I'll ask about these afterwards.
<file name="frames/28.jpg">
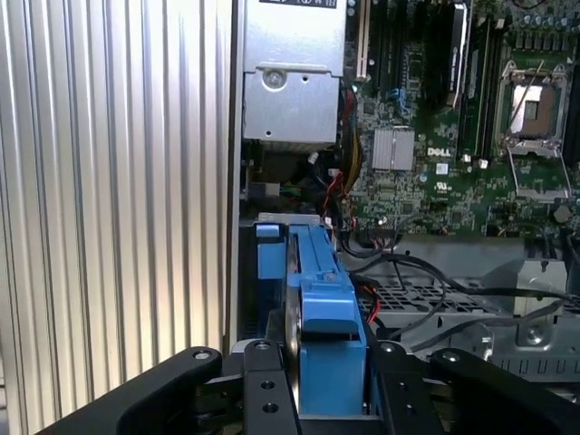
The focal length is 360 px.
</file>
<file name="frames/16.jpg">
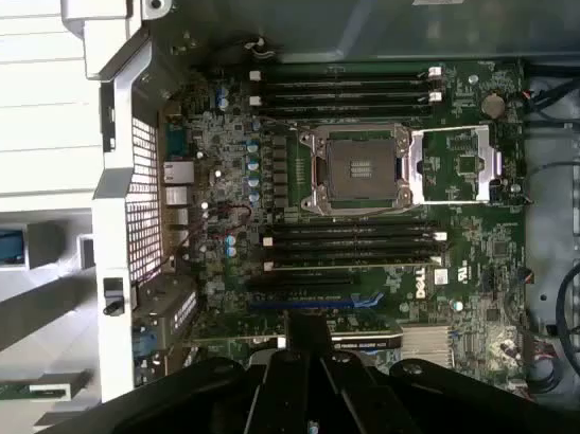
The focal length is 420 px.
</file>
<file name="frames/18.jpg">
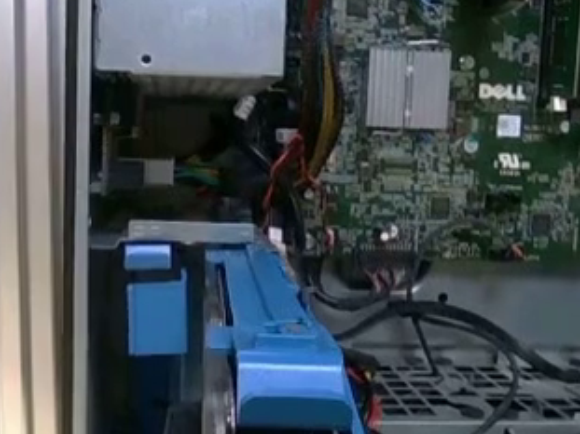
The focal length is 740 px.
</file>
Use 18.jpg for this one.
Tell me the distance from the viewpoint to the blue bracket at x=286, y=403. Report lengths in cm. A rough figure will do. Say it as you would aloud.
Twelve centimetres
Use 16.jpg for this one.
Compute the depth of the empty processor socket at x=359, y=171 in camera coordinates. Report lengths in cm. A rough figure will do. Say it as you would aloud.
Thirty-six centimetres
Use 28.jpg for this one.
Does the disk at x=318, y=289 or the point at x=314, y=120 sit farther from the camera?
The point at x=314, y=120
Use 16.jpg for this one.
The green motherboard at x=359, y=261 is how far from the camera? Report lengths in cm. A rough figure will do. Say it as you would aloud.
Thirty-six centimetres
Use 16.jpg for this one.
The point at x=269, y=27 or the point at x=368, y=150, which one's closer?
The point at x=269, y=27
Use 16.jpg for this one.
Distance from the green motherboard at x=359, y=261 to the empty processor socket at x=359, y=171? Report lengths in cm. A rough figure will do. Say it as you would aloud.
Eight centimetres
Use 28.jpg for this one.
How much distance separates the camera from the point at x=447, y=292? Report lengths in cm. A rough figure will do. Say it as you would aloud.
Forty centimetres
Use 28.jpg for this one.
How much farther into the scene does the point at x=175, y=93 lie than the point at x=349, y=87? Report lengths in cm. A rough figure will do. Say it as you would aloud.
Eight centimetres
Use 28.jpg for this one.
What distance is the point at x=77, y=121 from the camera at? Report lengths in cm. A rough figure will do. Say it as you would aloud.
Thirty-nine centimetres
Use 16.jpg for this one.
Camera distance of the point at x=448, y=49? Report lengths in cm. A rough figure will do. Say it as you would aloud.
Thirty-four centimetres
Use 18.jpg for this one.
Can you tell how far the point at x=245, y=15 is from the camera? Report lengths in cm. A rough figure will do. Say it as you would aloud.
Twenty-five centimetres
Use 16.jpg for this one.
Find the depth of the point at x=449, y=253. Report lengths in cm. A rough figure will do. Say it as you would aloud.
Thirty-seven centimetres
